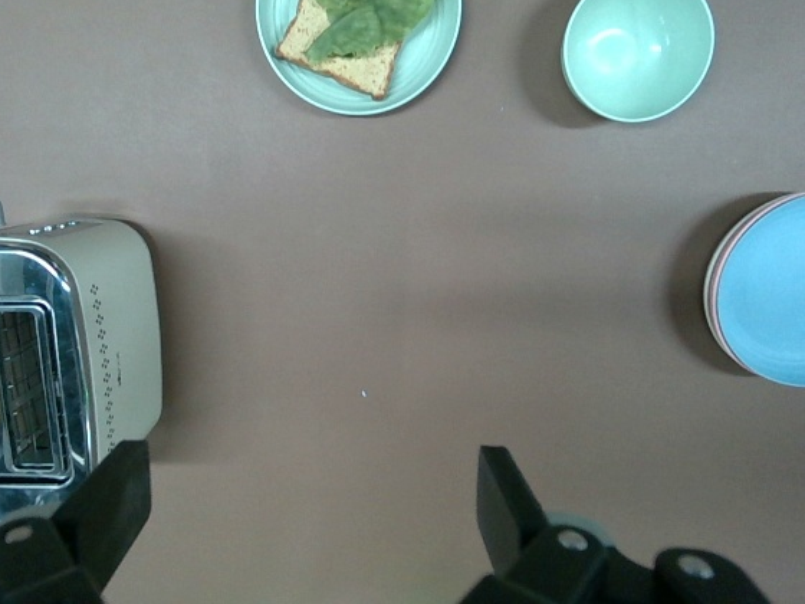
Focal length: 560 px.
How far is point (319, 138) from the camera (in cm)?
58.0
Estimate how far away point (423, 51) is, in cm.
55.1
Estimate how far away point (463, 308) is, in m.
0.608
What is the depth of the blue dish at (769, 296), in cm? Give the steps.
Actual size ~ 16.8 cm
Edges: (753, 210), (753, 373)
Apparent size = 373 - 210 = 163 px
Distance = focal length * actual size / apparent size = 560 * 16.8 / 163 = 57.7 cm
